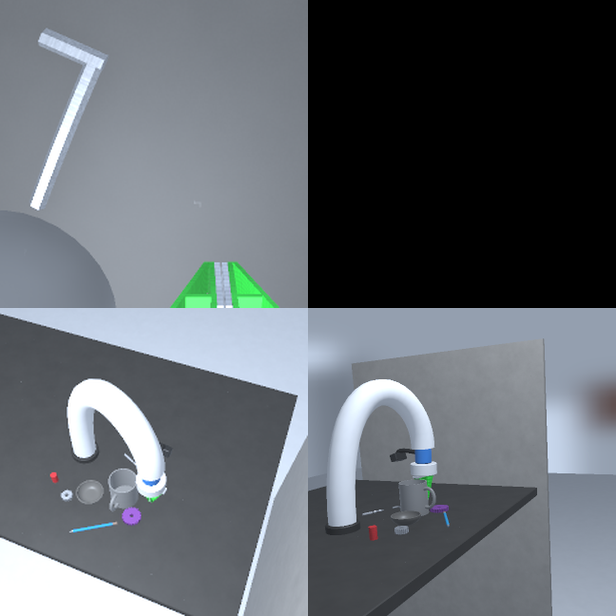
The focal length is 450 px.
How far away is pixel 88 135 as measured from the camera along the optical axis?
149 mm

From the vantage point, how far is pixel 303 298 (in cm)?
15.7

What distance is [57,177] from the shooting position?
0.154 m

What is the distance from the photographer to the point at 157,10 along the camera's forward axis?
0.136m

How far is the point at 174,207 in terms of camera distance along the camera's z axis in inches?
5.99

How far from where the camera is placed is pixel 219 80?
0.458 feet

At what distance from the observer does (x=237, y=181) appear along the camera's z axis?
0.148 meters

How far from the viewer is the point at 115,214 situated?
155mm
